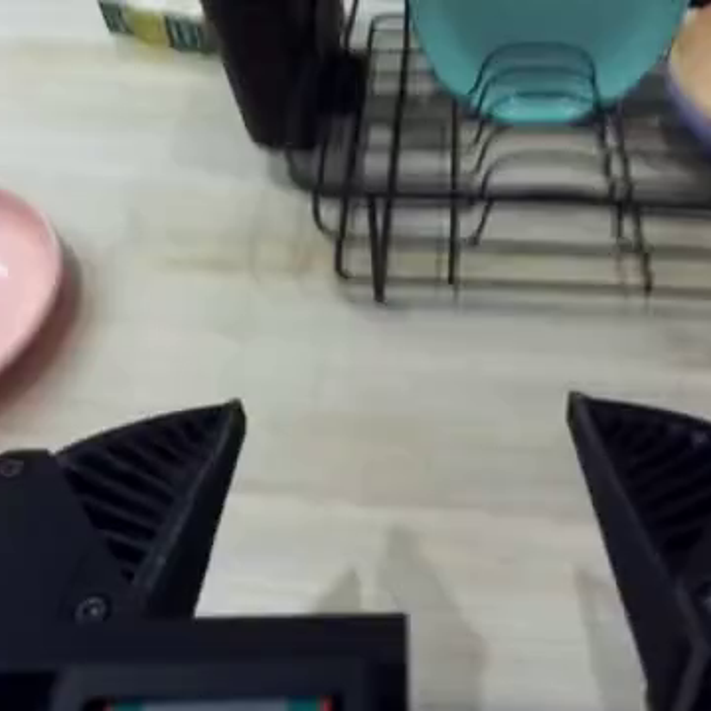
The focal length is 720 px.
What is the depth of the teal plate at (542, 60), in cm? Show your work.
Physical size ≈ 14.7 cm
Edges: (431, 62), (656, 62)
Apparent size = 656 - 431 = 225 px
Depth = focal length * physical size / apparent size = 720 * 14.7 / 225 = 47.0 cm
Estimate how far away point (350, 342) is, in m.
0.400
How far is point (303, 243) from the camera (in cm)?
44.3
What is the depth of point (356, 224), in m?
0.452
